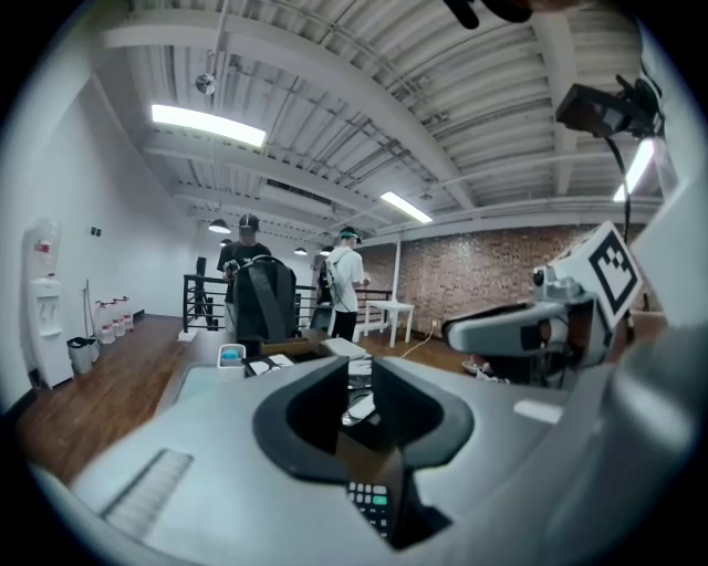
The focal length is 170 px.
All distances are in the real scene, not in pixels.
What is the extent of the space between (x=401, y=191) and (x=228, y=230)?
12.173 feet

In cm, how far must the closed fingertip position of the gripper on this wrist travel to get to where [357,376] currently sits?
40.5

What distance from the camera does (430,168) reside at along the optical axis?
1.794 meters

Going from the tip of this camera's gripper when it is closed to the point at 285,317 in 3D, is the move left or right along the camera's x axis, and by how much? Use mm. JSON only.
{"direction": "left", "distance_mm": 310}

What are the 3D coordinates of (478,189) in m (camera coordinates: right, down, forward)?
(2.228, -1.544, 2.407)

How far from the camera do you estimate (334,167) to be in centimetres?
247.0

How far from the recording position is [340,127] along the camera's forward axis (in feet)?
5.393

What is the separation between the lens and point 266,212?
12.276 feet

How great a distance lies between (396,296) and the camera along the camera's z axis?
4285mm

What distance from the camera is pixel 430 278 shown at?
11.853ft

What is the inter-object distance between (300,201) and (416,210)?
2210 mm

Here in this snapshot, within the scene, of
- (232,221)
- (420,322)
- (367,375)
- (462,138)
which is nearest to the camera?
(367,375)

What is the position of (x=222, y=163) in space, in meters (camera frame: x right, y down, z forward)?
(-1.960, -1.668, 1.807)

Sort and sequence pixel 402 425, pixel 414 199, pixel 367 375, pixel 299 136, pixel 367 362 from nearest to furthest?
pixel 402 425 < pixel 367 375 < pixel 367 362 < pixel 299 136 < pixel 414 199

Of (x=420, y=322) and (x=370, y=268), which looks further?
(x=370, y=268)

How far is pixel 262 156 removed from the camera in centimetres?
209.6

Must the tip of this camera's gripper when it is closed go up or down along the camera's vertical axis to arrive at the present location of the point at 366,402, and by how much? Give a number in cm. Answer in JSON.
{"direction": "down", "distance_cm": 25.2}

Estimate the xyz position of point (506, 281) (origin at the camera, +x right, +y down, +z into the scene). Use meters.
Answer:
(2.699, 0.115, 2.375)

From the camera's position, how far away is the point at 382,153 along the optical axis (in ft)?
6.683

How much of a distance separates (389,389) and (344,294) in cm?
157.2

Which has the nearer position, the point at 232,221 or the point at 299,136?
the point at 299,136

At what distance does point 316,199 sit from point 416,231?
97.97 inches

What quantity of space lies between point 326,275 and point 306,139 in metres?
1.896

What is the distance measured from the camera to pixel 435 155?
62.12 inches

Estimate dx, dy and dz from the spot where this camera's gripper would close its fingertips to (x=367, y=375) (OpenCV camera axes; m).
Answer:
(0.030, 0.243, 0.336)

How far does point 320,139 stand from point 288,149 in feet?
1.799

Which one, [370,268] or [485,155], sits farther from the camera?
[370,268]
